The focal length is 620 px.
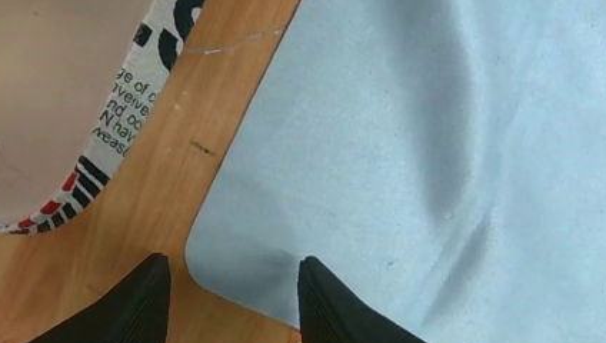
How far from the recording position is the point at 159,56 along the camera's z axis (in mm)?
102

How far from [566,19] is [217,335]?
0.12 m

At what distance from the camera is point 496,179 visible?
16.9cm

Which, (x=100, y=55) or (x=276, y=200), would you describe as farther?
(x=276, y=200)

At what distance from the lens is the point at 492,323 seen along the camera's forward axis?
171 mm

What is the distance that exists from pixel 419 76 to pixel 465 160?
0.03 meters

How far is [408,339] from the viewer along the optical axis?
0.10 metres

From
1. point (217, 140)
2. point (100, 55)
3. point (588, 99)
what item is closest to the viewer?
point (100, 55)

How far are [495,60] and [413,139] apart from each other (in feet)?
0.10

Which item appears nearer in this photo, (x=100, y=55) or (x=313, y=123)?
(x=100, y=55)

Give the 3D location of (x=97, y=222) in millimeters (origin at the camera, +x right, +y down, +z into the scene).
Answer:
(-51, 12, 147)

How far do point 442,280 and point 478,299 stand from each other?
0.01m

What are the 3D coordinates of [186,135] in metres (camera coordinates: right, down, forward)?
(-0.029, -0.009, 0.150)

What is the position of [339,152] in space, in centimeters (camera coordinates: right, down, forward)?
(0.9, -0.5, 15.9)

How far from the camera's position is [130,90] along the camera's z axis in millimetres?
100

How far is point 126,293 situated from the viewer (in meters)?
0.11

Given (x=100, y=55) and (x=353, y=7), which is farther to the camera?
(x=353, y=7)

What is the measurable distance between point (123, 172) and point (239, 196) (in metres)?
0.03

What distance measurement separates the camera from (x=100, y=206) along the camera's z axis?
14.7cm

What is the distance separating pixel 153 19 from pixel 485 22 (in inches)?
3.86

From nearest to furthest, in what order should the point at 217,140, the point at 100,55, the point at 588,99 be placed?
the point at 100,55 → the point at 217,140 → the point at 588,99

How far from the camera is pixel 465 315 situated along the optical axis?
6.68 inches

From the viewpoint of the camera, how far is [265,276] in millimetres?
157
